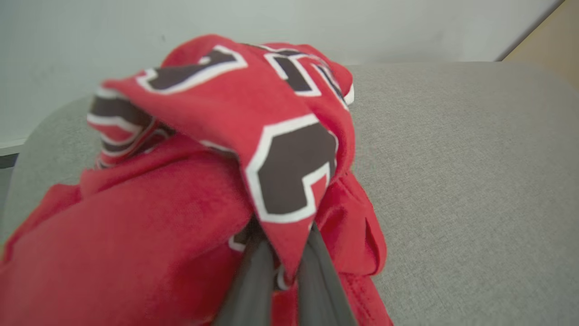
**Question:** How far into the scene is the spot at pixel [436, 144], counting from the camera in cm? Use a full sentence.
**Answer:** The spot at pixel [436, 144] has a depth from the camera of 16.9 cm.

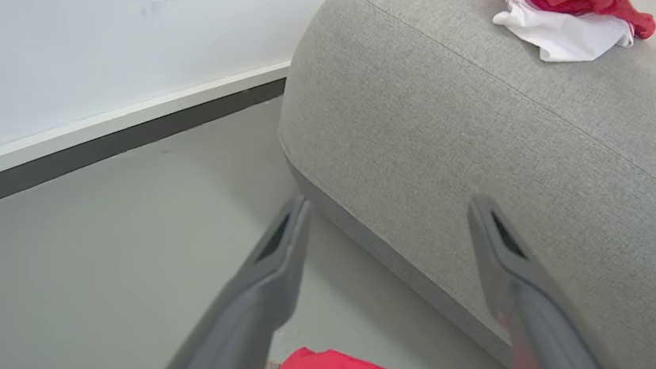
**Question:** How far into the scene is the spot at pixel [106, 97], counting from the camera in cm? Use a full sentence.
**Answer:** The spot at pixel [106, 97] has a depth from the camera of 53.4 cm.

